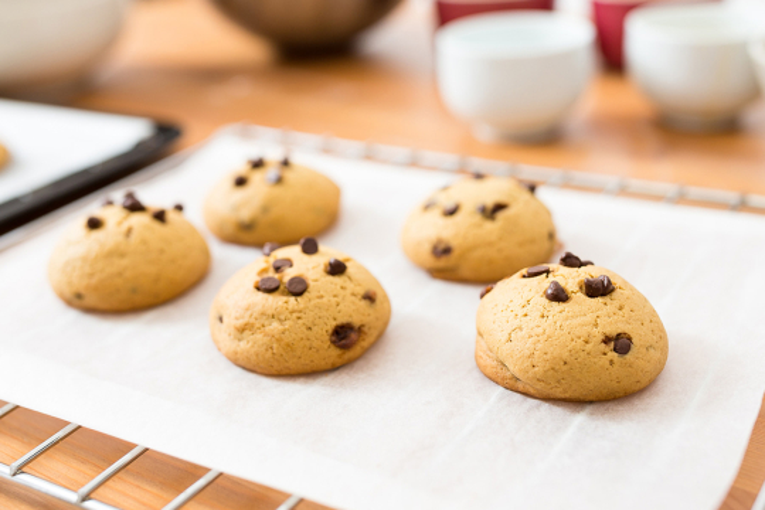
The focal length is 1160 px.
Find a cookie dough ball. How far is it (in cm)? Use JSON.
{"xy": [570, 333], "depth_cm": 38.7}
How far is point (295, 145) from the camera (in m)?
0.569
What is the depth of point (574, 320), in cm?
38.9
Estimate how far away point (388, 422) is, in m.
0.381
